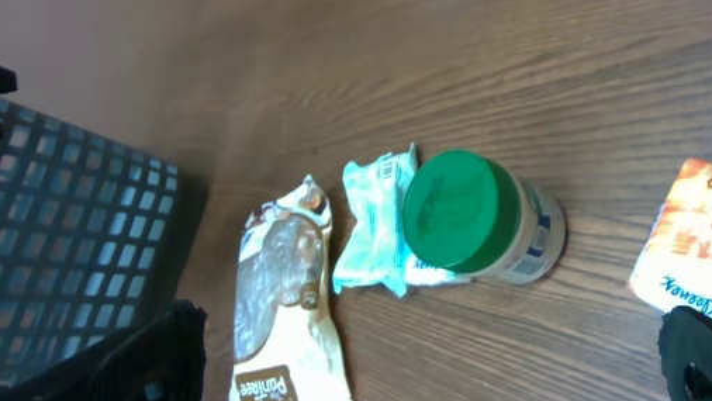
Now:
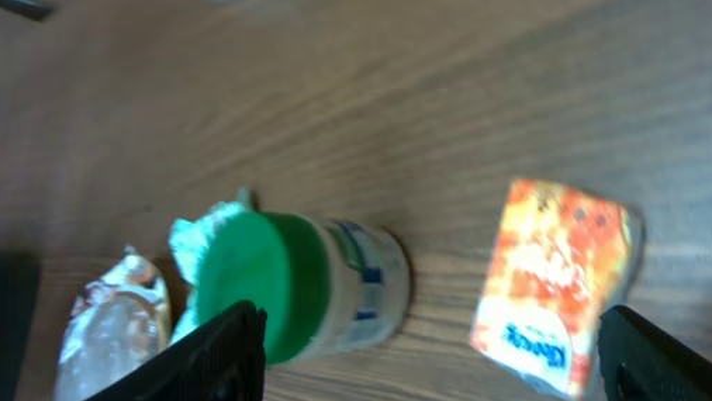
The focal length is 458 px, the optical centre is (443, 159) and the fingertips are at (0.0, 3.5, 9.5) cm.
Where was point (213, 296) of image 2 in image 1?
[420, 210]
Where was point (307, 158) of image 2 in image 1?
[473, 125]
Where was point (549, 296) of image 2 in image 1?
[709, 257]
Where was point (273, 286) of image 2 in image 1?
[482, 206]
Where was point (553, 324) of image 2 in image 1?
[711, 279]
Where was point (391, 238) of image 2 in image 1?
[554, 199]
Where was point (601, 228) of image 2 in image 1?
out of view
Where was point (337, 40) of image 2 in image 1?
[513, 28]
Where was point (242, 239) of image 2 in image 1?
[453, 168]
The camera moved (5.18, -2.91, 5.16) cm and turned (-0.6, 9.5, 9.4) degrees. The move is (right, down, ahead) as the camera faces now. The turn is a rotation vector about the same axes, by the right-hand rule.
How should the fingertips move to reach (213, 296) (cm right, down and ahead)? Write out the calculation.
Same point in image 1: (420, 210)
Lens distortion: small
Without the rotation = (420, 210) rotated by (0.6, -9.5, -9.4) degrees = (351, 216)
Parallax in x = 351 − 213 = 138 px
Pixels from centre = 351 − 443 = -92 px
Depth = (focal length × move right − pixels from centre × move ahead) ÷ parallax = (458 × 5.18 − (-92) × 5.16) ÷ 138 = (2372.44 − (-474.72)) ÷ 138 = 2847.16 ÷ 138 = 20.6 cm
Right of the camera ≈ -10.5 cm
Down from the camera ≈ 6.2 cm
Offset = (right, down, depth) − fingertips = (-10.5, 6.2, 20.6) − (0.0, 3.5, 9.5) = (-10.5, 2.7, 11.1) cm
Is that point where the fingertips would close? no
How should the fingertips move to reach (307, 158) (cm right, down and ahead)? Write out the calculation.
Same point in image 1: (473, 125)
Lens distortion: small
Without the rotation = (473, 125) rotated by (0.6, -9.5, -9.4) degrees = (391, 122)
Parallax in x = 391 − 307 = 84 px
Pixels from centre = 391 − 443 = -52 px
Depth = (focal length × move right − pixels from centre × move ahead) ÷ parallax = (458 × 5.18 − (-52) × 5.16) ÷ 84 = (2372.44 − (-268.32)) ÷ 84 = 2640.76 ÷ 84 = 31.4 cm
Right of the camera = (x − centre x) × depth ÷ focal length = (307 − 443) × 31.4 ÷ 458 = -9.3 cm
Down from the camera = (y − centre y) × depth ÷ focal length = (158 − 159) × 31.4 ÷ 458 = -0.1 cm
Offset = (right, down, depth) − fingertips = (-9.3, -0.1, 31.4) − (0.0, 3.5, 9.5) = (-9.3, -3.6, 21.9) cm
Is that point where the fingertips would close? no
